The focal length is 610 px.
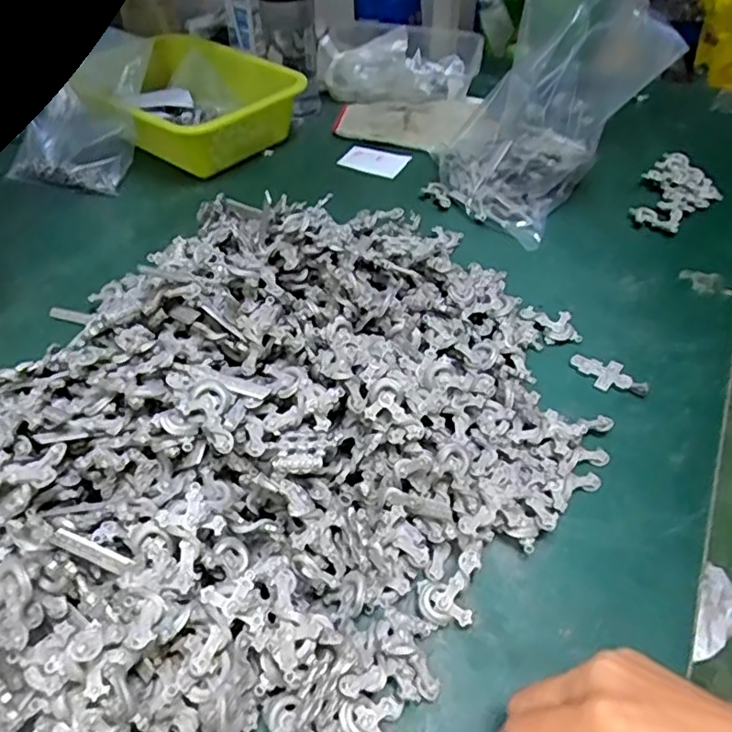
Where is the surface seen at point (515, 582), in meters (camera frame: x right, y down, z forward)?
(0.087, 0.125, 0.351)

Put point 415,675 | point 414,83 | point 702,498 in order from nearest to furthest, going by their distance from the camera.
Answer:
point 415,675
point 702,498
point 414,83

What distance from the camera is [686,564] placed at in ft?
1.186

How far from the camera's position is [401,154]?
0.756 meters

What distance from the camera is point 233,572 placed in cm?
32.5

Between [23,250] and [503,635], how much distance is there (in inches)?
21.59

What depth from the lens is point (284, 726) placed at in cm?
29.1

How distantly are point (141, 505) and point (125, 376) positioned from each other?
0.082 metres

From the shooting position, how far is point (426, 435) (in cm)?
39.0

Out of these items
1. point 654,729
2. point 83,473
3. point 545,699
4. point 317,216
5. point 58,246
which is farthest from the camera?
point 58,246

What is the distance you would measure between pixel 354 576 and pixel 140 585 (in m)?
0.114

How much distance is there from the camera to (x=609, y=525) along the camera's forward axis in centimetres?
37.3

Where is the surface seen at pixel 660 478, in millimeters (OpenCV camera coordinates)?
(191, 73, 393)

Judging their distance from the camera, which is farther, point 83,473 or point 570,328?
point 570,328

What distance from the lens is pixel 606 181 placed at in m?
0.698

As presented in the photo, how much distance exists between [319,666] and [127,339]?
22.1 centimetres

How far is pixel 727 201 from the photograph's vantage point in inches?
25.46

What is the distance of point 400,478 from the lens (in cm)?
37.7

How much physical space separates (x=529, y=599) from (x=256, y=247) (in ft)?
0.953

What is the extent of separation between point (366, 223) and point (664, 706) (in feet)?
1.351

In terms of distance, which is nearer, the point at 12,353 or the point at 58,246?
the point at 12,353

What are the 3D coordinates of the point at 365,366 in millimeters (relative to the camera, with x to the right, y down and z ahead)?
(0, 0, 404)

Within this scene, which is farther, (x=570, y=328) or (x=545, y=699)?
(x=570, y=328)
